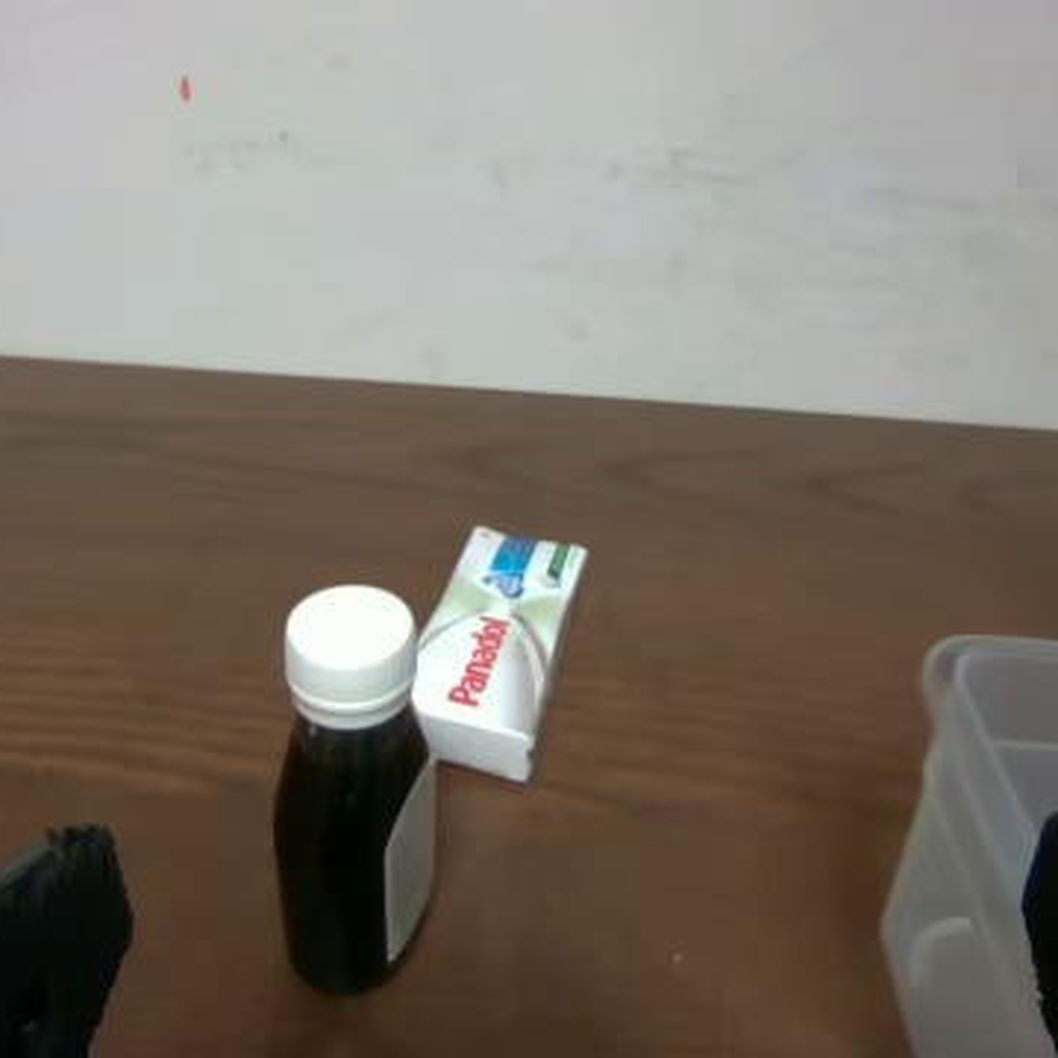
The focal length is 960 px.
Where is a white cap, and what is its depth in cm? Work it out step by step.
Location: (348, 627)
Edges: (351, 586), (351, 727)
Apparent size = 727 - 586 = 141 px
Physical size: about 3.4 cm
Distance from the camera = focal length * physical size / apparent size = 960 * 3.4 / 141 = 23.1 cm
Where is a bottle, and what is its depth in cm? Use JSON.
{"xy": [354, 809], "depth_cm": 22.4}
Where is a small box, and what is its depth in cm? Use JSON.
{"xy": [492, 645], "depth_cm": 34.8}
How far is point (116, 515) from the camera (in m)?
0.460
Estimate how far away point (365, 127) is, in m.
0.533
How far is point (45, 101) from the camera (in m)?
0.528
